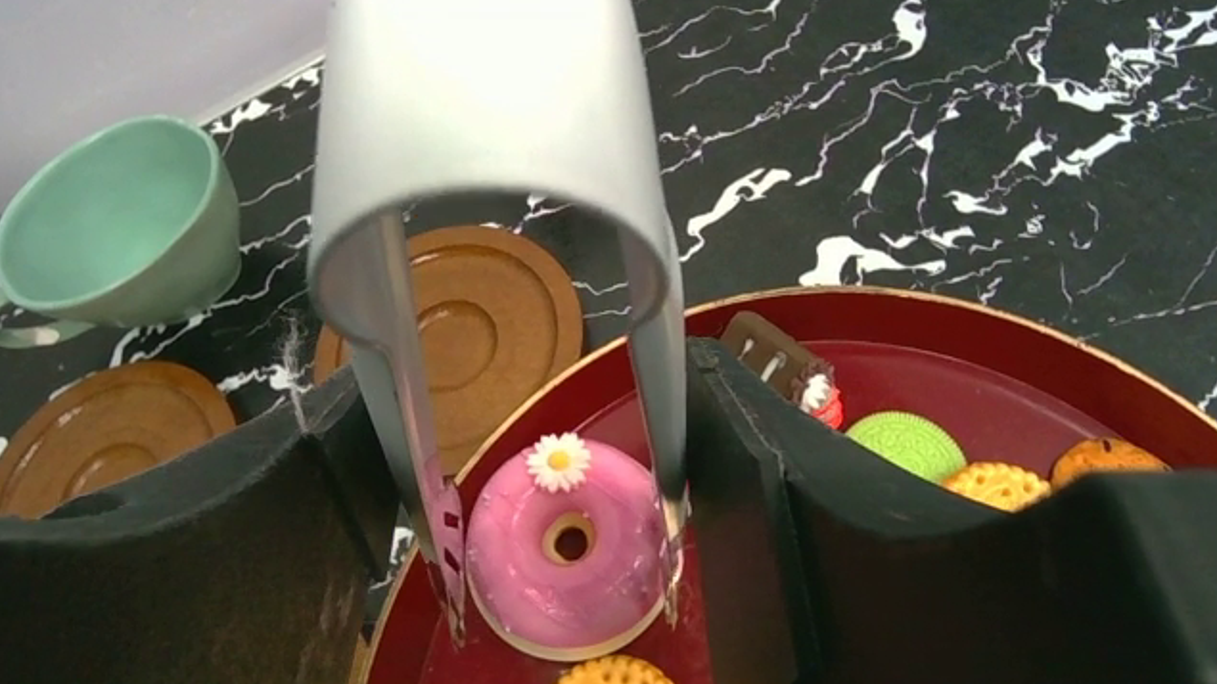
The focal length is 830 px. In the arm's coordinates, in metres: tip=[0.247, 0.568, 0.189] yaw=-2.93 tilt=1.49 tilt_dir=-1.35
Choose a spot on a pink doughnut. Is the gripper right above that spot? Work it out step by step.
Pink doughnut: at (566, 583)
Going straight down, the gripper lands at: (544, 355)
Error right in the image ≈ -0.021 m (measured in the arm's xy plane; from this camera angle, the point appears right of the landing spot)
Error up in the image ≈ -0.007 m
Image right, in the arm's axes = (cos(yaw), sin(yaw)) = (cos(-2.93), sin(-2.93)) = (-0.978, -0.210)
Image up, in the arm's axes = (-sin(yaw), cos(yaw)) = (0.210, -0.978)
Move = error right · image right + error up · image up = -0.021 · (-0.978, -0.210) + (-0.007) · (0.210, -0.978) = (0.019, 0.011) m
New position = tip + move = (0.247, 0.568) + (0.019, 0.011) = (0.266, 0.579) m
Distance to move = √(0.019² + 0.011²) = 0.022 m
Lined up (within 0.02 m)? 0.022 ≥ 0.02, so no
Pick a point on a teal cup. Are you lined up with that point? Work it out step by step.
Teal cup: at (87, 240)
Going straight down, the gripper lands at: (544, 355)
Error right in the image ≈ -0.228 m
Error up in the image ≈ 0.142 m
Image right, in the arm's axes = (cos(yaw), sin(yaw)) = (cos(-2.93), sin(-2.93)) = (-0.978, -0.210)
Image up, in the arm's axes = (-sin(yaw), cos(yaw)) = (0.210, -0.978)
Move = error right · image right + error up · image up = -0.228 · (-0.978, -0.210) + 0.142 · (0.210, -0.978) = (0.253, -0.091) m
New position = tip + move = (0.247, 0.568) + (0.253, -0.091) = (0.500, 0.477) m
Distance to move = √(0.253² + (-0.091)²) = 0.269 m
Lined up (within 0.02 m)? 0.269 ≥ 0.02, so no
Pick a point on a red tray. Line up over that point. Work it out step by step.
Red tray: at (943, 359)
Going straight down, the gripper lands at: (544, 355)
Error right in the image ≈ 0.114 m
Error up in the image ≈ 0.070 m
Image right, in the arm's axes = (cos(yaw), sin(yaw)) = (cos(-2.93), sin(-2.93)) = (-0.978, -0.210)
Image up, in the arm's axes = (-sin(yaw), cos(yaw)) = (0.210, -0.978)
Move = error right · image right + error up · image up = 0.114 · (-0.978, -0.210) + 0.070 · (0.210, -0.978) = (-0.097, -0.092) m
New position = tip + move = (0.247, 0.568) + (-0.097, -0.092) = (0.150, 0.476) m
Distance to move = √((-0.097)² + (-0.092)²) = 0.134 m
Already lined up (within 0.02 m)? 0.134 ≥ 0.02, so no
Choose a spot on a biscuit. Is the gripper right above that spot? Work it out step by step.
Biscuit: at (1007, 487)
Going straight down, the gripper lands at: (544, 355)
Error right in the image ≈ 0.118 m
Error up in the image ≈ 0.017 m (measured in the arm's xy plane; from this camera angle, the point appears below the landing spot)
Image right, in the arm's axes = (cos(yaw), sin(yaw)) = (cos(-2.93), sin(-2.93)) = (-0.978, -0.210)
Image up, in the arm's axes = (-sin(yaw), cos(yaw)) = (0.210, -0.978)
Move = error right · image right + error up · image up = 0.118 · (-0.978, -0.210) + 0.017 · (0.210, -0.978) = (-0.112, -0.041) m
New position = tip + move = (0.247, 0.568) + (-0.112, -0.041) = (0.135, 0.527) m
Distance to move = √((-0.112)² + (-0.041)²) = 0.119 m
Lined up (within 0.02 m)? 0.119 ≥ 0.02, so no
